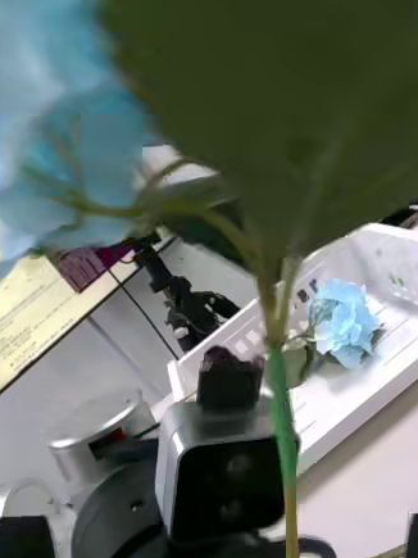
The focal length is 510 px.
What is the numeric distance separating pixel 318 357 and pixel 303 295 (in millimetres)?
115

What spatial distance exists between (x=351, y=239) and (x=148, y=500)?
0.64 meters

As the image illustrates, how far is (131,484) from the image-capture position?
0.811 ft

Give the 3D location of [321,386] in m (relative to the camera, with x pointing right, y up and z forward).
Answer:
(0.151, -0.145, 0.675)

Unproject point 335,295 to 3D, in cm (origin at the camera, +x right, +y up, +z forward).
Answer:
(17.0, -2.3, 67.5)

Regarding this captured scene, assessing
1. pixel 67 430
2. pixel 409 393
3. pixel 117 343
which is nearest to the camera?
pixel 67 430

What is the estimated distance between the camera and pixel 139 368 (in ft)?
7.86

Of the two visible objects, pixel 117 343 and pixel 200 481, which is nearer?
pixel 200 481

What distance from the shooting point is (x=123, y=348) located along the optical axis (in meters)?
2.35

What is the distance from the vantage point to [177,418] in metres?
0.16

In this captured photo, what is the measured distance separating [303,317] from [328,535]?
0.37 metres

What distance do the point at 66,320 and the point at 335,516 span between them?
1.61 metres

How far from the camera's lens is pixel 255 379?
0.540ft

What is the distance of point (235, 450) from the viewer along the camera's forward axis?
0.499 ft

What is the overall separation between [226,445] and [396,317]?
59.7 cm

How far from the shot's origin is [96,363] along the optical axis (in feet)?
7.70

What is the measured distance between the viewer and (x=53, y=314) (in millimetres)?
1934

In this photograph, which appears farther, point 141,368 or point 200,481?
point 141,368

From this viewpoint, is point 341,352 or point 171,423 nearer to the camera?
point 171,423

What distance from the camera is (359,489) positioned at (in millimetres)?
509

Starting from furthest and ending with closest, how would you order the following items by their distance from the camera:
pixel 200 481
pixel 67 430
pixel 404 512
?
pixel 404 512 → pixel 67 430 → pixel 200 481

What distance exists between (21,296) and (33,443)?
88.8 cm

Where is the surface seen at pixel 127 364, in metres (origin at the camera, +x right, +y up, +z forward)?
(-0.382, -0.405, 2.381)
